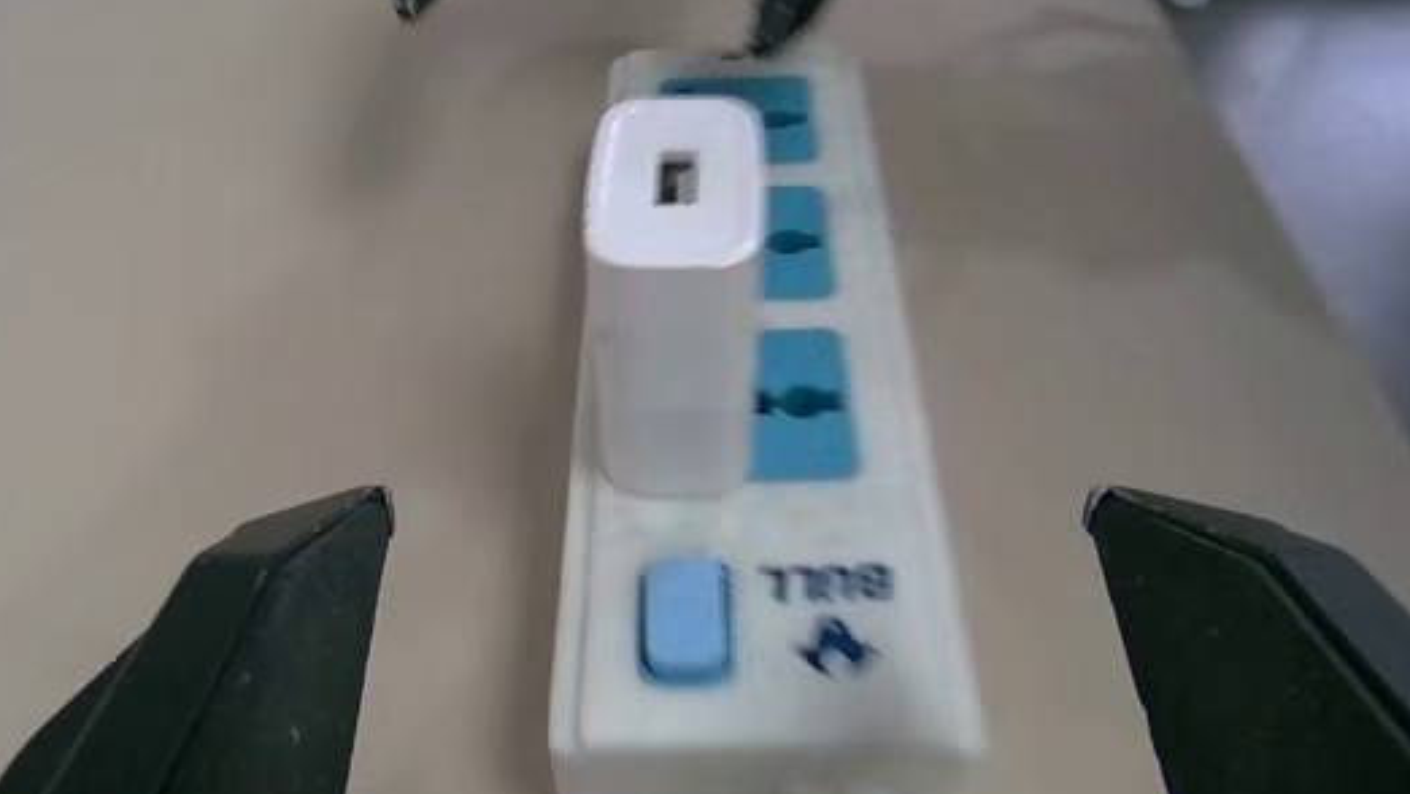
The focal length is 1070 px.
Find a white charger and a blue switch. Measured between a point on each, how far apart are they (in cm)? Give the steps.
White charger: pixel (679, 174), depth ≈ 14.3 cm
Blue switch: pixel (684, 592), depth ≈ 14.9 cm
Difference across the image ≈ 5.7 cm
Depth difference = 14.9 - 14.3 = 0.6 cm
Total distance = sqrt(difference across the image^2 + depth difference^2) = sqrt(5.7^2 + 0.6^2) = 5.7 cm
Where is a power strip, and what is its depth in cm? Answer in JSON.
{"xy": [836, 703], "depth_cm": 14.1}
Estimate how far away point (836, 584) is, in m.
0.151
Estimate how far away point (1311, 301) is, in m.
0.226
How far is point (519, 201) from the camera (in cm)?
25.7
